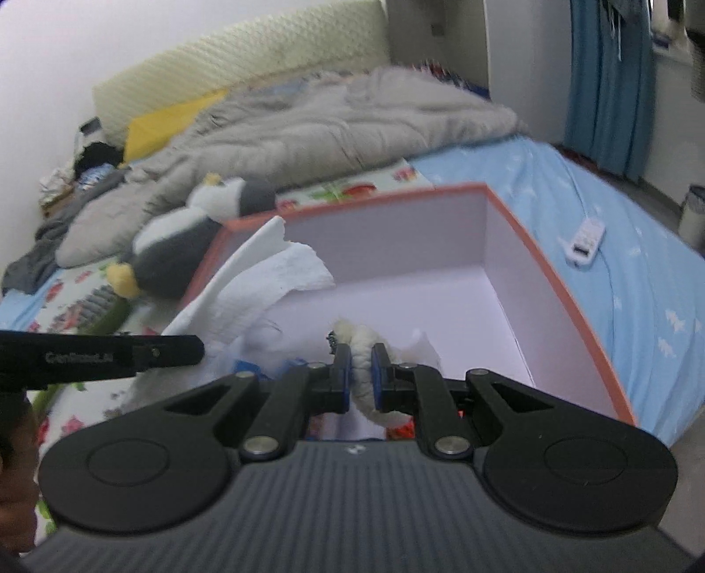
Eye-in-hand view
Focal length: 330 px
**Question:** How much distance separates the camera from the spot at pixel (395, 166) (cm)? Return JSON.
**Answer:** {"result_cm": 67.9}

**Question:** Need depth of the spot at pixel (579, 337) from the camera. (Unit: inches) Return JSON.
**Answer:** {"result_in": 7.2}

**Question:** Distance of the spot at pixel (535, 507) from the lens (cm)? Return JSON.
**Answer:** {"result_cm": 3.6}

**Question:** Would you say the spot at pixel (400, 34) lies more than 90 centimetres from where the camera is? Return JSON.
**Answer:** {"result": true}

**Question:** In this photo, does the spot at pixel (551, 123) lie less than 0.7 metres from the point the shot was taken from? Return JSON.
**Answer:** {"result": false}

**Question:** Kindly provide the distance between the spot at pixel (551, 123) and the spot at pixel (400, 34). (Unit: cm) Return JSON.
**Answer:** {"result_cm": 114.6}

